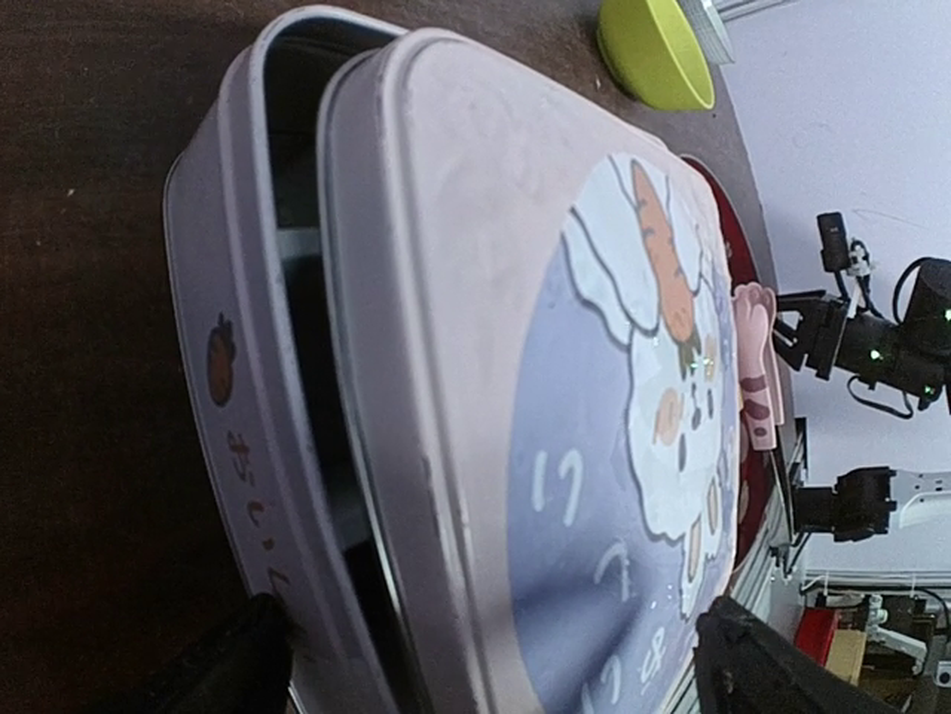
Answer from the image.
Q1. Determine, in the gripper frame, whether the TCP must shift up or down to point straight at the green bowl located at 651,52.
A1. up

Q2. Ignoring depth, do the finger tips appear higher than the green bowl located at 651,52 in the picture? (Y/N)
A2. N

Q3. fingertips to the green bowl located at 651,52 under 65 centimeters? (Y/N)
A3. Y

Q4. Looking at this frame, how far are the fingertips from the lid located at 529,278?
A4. 7.0 centimeters

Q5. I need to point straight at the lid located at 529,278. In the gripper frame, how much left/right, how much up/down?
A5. right by 0.5 centimeters and up by 6.9 centimeters

